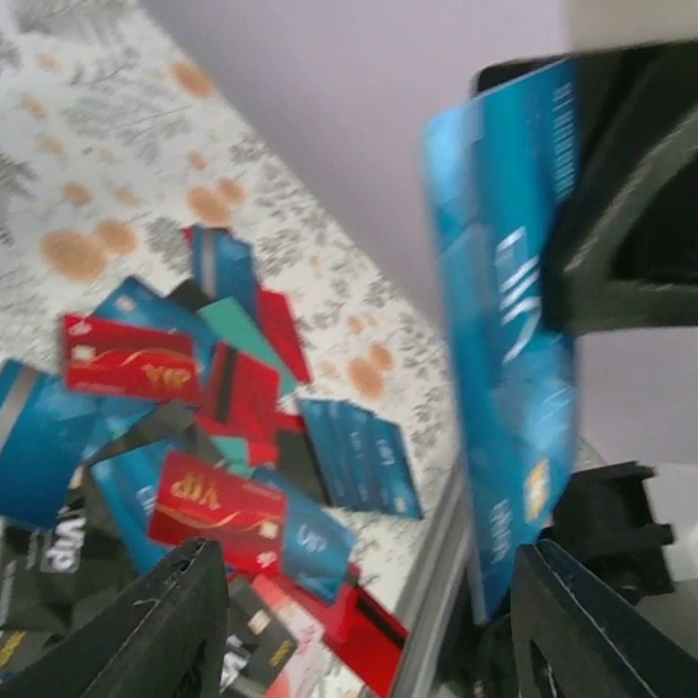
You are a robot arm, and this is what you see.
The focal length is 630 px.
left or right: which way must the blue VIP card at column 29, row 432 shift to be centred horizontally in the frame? Right
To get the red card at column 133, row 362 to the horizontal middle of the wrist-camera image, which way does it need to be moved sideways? Right
